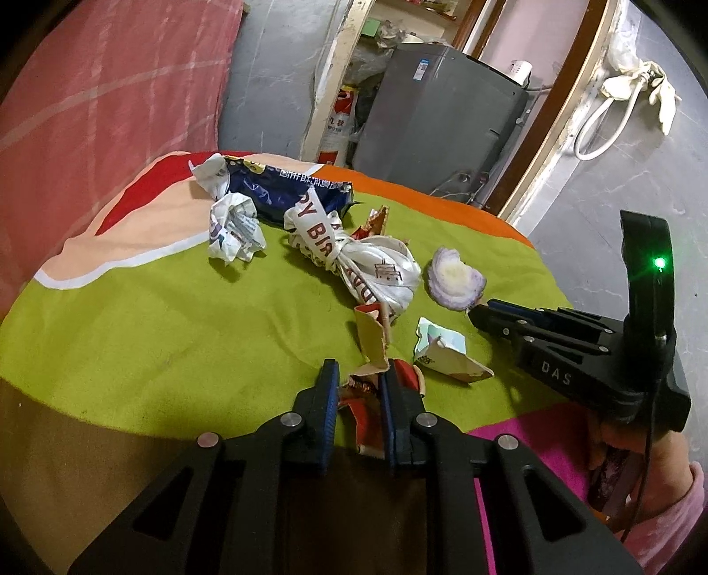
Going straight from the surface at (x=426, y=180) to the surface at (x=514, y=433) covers 44.7 in.
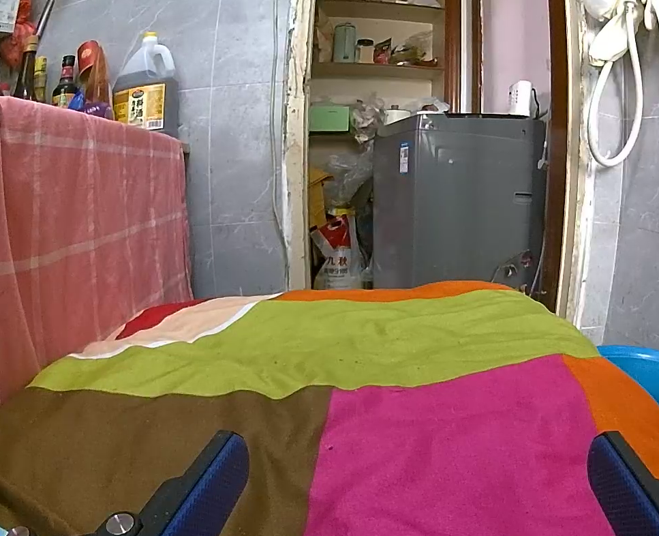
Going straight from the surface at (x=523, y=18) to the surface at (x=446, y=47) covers 25.3 in.
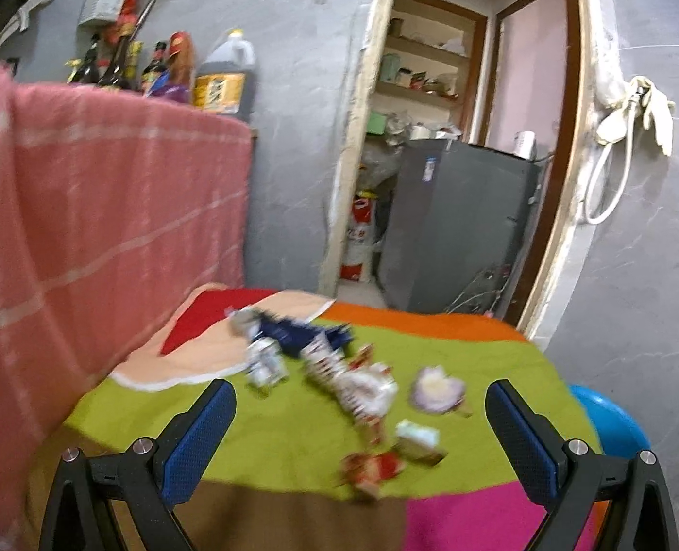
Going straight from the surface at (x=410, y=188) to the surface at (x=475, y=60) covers 50.5 in.
